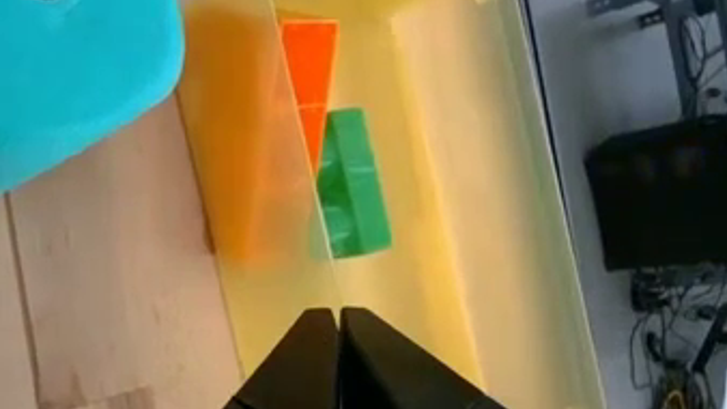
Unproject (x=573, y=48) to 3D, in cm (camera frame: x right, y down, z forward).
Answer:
(76.5, -57.3, 271.2)

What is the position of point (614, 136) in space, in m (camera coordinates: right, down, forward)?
(0.954, -0.257, 2.829)

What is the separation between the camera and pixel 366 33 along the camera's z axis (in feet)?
1.253

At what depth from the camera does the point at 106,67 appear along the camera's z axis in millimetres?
166

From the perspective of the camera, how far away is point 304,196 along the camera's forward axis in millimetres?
239

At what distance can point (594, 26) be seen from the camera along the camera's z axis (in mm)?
2887

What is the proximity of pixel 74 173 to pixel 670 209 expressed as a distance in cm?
244.4

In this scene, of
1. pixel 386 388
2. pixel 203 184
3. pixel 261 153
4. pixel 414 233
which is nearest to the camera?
pixel 386 388

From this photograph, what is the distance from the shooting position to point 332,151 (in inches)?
11.92

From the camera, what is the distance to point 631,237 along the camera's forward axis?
250.4cm

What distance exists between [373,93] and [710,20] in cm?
298.0

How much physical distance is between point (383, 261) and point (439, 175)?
7.1 cm

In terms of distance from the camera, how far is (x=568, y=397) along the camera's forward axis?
15.15 inches

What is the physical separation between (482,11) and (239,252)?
19.6cm

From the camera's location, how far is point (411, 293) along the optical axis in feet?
1.255

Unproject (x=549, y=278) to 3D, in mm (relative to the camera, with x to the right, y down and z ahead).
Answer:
(98, 40, 386)

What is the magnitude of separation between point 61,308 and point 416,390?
18.6cm

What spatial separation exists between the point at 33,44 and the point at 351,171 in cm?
16.9

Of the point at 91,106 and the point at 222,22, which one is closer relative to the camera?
the point at 91,106

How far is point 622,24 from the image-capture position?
312.3cm

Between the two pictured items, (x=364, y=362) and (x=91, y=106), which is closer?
(x=364, y=362)

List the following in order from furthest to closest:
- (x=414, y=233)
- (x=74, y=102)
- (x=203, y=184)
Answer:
1. (x=414, y=233)
2. (x=203, y=184)
3. (x=74, y=102)

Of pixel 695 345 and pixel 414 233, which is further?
pixel 695 345
